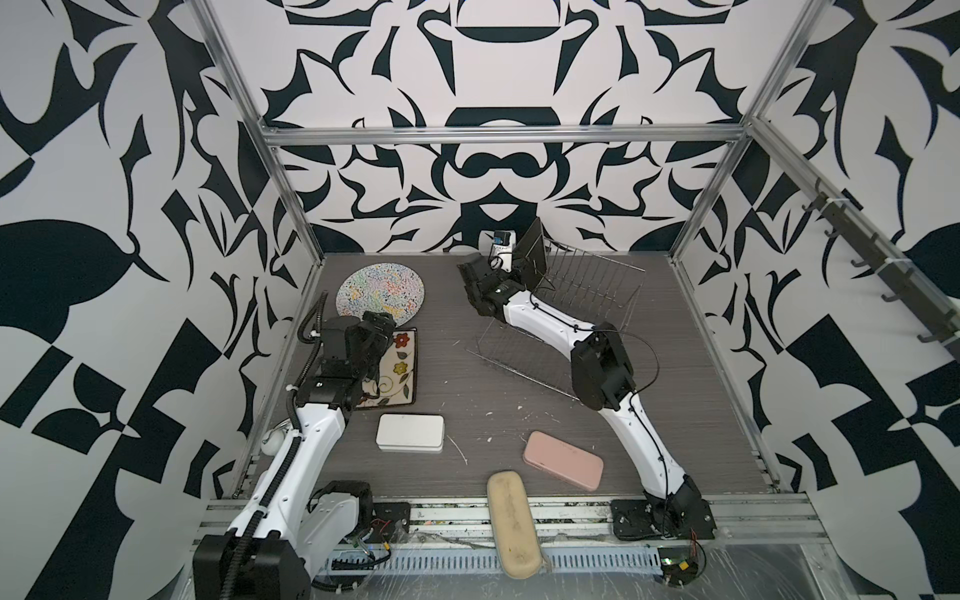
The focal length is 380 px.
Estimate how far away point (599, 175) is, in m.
1.083
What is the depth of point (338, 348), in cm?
60.6
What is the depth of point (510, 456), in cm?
84.0
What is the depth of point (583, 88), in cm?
89.3
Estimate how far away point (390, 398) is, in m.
0.889
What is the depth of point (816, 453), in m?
0.760
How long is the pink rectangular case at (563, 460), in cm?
17.1
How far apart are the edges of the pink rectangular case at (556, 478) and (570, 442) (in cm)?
7.9
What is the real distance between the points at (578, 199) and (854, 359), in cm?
72.2
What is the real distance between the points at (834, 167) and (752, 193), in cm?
21.3
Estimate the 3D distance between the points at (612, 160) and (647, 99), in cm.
16.7
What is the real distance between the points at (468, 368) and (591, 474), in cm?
37.0
